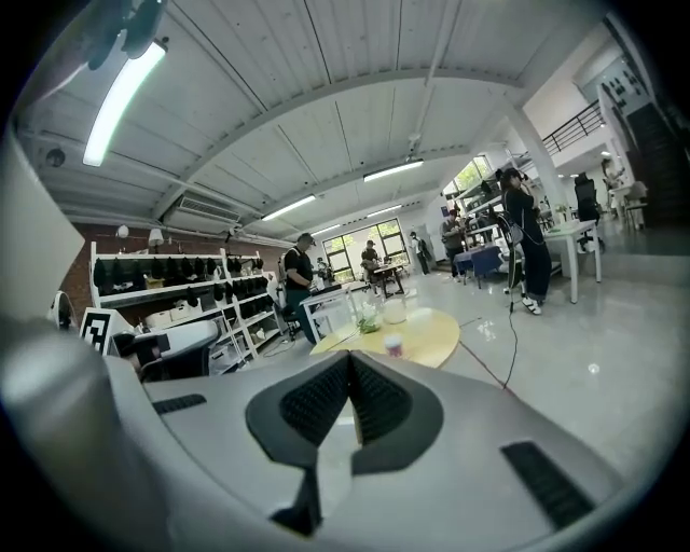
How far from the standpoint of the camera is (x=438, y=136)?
2272 mm

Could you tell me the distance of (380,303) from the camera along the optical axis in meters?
3.830

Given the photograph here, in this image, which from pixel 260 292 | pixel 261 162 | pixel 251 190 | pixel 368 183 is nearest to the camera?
pixel 261 162

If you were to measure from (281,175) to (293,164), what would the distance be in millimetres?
319

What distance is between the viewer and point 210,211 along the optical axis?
7.197 ft

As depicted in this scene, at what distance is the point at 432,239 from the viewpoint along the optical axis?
17.089 feet

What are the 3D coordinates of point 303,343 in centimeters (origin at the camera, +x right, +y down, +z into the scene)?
(-82.0, 123.7, 261.5)

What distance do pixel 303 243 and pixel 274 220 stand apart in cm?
234.8

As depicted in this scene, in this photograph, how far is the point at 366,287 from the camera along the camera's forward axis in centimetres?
615.8

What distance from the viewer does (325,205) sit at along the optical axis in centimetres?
425.4

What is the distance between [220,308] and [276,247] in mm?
3295

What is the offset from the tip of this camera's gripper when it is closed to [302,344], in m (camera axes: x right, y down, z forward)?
(-0.821, 1.187, 2.471)

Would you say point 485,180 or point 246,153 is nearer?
point 246,153

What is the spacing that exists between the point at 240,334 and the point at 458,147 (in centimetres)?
568.3

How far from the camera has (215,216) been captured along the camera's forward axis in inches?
90.52

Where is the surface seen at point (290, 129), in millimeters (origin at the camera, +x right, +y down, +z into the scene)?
(-764, -1788, 1602)

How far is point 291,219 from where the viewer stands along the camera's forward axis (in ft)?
14.650

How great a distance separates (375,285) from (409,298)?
1325mm

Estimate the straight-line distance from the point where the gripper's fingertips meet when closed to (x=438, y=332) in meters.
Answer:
0.530

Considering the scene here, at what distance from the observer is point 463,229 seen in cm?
322.0

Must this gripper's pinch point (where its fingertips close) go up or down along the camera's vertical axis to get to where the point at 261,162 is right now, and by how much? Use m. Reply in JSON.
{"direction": "up", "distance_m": 1.677}

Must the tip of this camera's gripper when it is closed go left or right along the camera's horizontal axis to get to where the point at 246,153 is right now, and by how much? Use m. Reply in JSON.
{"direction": "left", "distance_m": 1.407}

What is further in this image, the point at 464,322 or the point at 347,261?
the point at 347,261

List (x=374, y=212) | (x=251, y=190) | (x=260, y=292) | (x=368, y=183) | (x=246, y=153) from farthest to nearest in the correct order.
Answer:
(x=374, y=212)
(x=368, y=183)
(x=260, y=292)
(x=251, y=190)
(x=246, y=153)

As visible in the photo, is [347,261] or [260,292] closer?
[260,292]

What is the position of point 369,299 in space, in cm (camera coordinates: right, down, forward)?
(51.1, 77.6, 452.8)

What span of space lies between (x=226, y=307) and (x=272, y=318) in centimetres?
130.4
